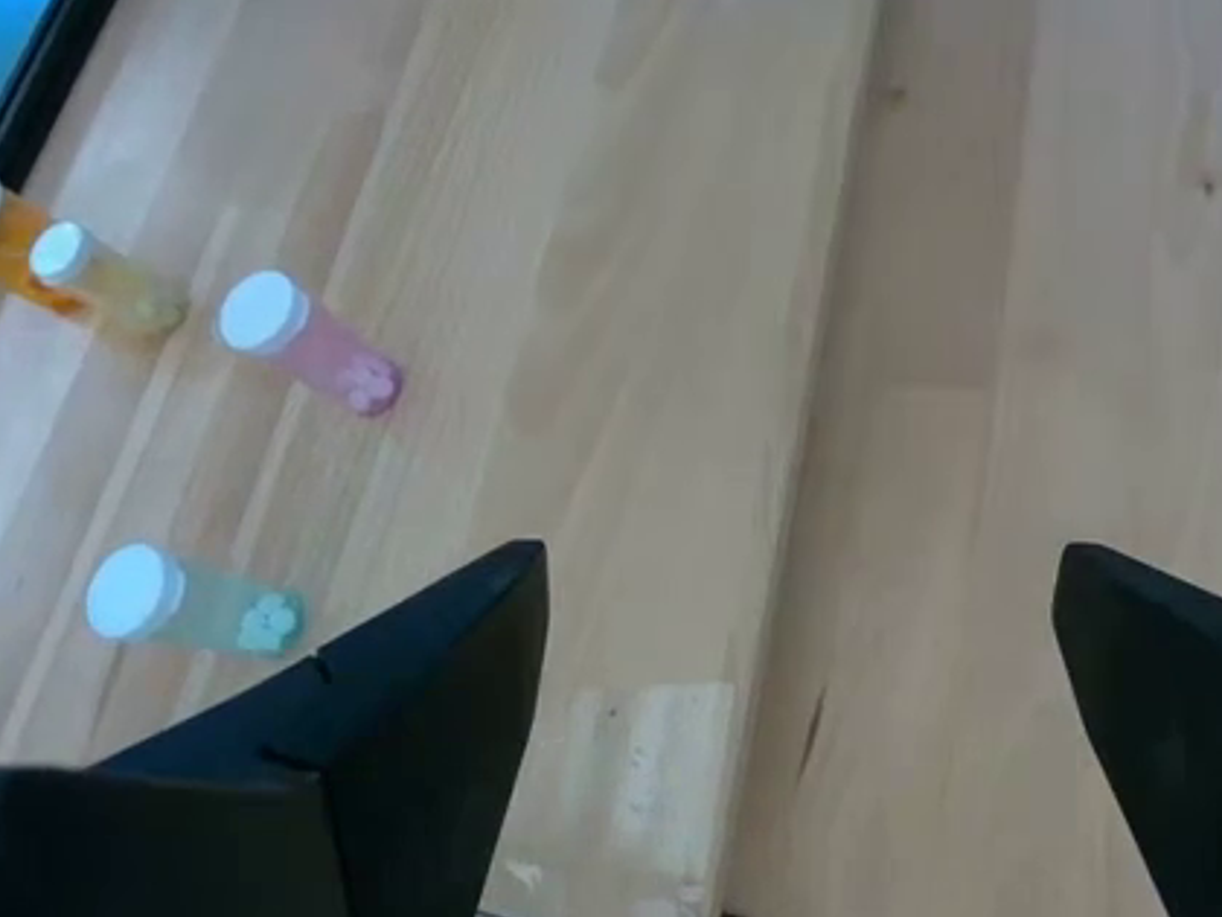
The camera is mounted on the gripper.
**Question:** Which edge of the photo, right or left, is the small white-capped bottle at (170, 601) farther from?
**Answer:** Right

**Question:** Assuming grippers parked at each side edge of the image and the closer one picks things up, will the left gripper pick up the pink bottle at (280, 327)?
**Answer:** Yes

